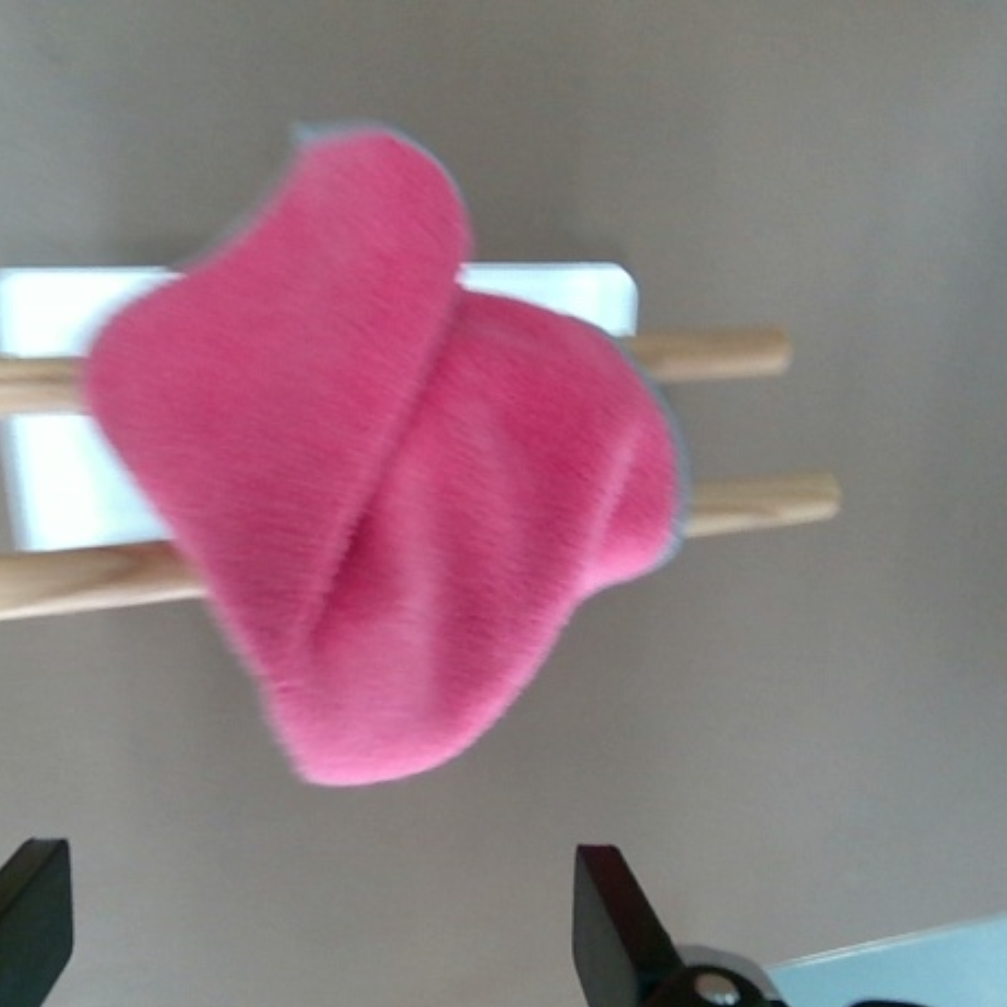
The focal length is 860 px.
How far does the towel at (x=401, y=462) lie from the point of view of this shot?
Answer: 167 millimeters
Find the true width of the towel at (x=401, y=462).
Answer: 112 millimeters
